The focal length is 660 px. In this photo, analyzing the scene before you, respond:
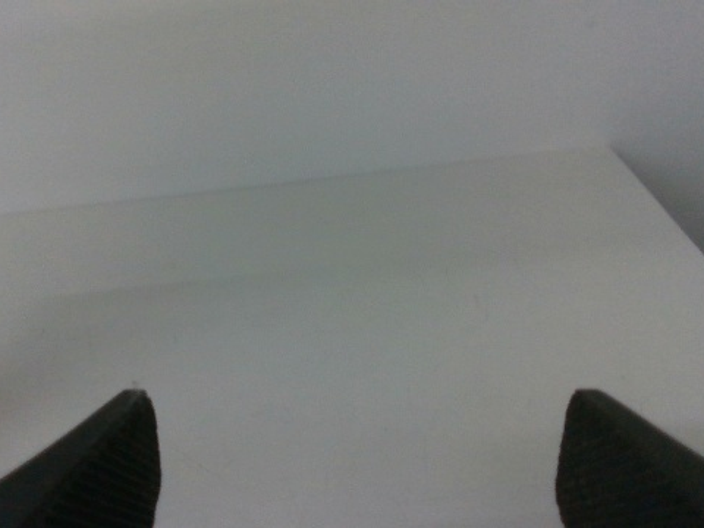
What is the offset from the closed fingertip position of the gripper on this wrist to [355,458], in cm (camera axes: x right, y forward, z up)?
(0.0, 21.2, -6.5)

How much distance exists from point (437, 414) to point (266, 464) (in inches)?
3.65

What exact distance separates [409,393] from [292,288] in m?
0.134

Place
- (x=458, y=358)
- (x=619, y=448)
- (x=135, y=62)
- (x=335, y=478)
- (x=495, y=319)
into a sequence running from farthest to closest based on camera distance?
(x=135, y=62)
(x=495, y=319)
(x=458, y=358)
(x=335, y=478)
(x=619, y=448)

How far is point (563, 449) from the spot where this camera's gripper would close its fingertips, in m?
0.036

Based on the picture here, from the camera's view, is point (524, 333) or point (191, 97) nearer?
point (524, 333)

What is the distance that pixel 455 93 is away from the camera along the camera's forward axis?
58.7cm

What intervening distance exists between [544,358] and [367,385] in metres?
0.101

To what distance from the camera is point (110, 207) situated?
1.943 ft

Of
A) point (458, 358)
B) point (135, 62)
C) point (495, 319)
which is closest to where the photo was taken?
point (458, 358)

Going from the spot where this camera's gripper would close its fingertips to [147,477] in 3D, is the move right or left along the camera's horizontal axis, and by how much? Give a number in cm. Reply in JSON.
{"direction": "left", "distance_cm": 3.5}

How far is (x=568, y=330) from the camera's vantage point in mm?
401

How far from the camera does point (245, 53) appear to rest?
0.562 metres

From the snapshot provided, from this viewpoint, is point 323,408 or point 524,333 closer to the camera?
point 323,408

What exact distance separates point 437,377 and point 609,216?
224 millimetres

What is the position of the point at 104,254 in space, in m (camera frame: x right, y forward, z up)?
(-0.198, 0.527, 0.008)

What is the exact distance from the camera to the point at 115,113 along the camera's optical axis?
59.0 centimetres

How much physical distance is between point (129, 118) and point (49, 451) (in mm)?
549

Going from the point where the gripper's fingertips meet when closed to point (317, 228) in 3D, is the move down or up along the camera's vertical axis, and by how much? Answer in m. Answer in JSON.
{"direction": "up", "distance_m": 0.060}

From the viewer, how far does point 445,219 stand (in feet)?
1.732

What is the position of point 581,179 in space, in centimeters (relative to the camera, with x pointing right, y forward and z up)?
(19.2, 56.8, 7.1)

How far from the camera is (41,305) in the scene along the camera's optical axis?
47.4 cm

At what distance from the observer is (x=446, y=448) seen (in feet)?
1.088

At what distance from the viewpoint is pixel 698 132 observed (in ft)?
2.013

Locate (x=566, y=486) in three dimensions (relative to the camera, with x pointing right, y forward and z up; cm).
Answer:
(3.7, 11.7, -3.8)

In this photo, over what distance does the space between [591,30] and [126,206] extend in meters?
0.429

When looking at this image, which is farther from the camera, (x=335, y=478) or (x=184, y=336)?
(x=184, y=336)
